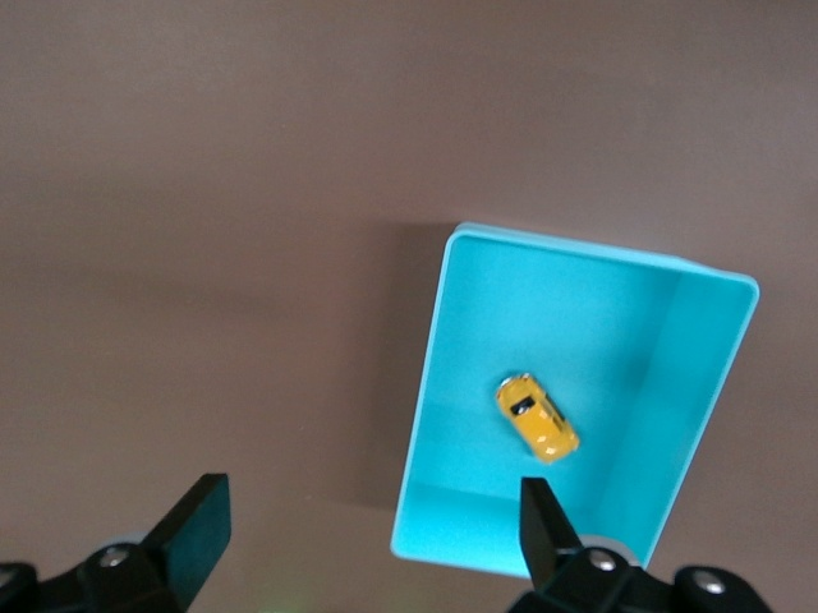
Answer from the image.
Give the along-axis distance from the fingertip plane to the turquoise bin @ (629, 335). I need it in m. Approximately 0.33m
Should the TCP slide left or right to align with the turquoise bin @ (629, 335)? Right
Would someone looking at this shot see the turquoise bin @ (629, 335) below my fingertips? No
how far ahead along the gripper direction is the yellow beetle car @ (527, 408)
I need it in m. Approximately 0.32m
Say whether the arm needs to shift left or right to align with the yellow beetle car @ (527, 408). Right
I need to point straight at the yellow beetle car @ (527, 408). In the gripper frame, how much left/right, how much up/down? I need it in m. Right by 0.13m and down by 0.08m
